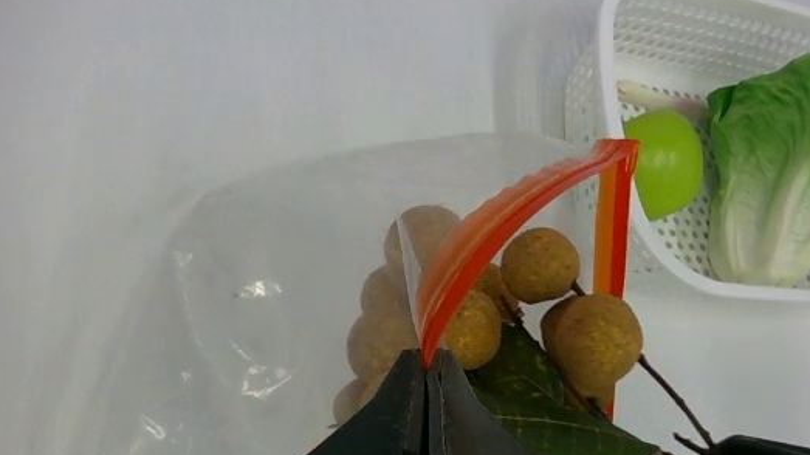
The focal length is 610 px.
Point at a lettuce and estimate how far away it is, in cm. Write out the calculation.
Pixel: (803, 133)
Opposite edges: (805, 54), (807, 273)
Span in the image = √((807 − 805)² + (273 − 54)²) = 219 px
Physical span ≈ 16.6 cm
Depth = focal length × physical span / span in the image = 610 × 16.6 / 219 = 46.2 cm
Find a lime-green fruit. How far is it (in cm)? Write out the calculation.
Pixel: (671, 152)
Opposite edges: (657, 110), (678, 209)
Span in the image = √((678 − 657)² + (209 − 110)²) = 101 px
Physical span ≈ 6.9 cm
Depth = focal length × physical span / span in the image = 610 × 6.9 / 101 = 41.7 cm
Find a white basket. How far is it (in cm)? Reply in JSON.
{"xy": [685, 36], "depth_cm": 48.3}
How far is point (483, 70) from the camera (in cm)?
45.5
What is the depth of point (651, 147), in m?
0.395
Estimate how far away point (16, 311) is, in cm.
30.9
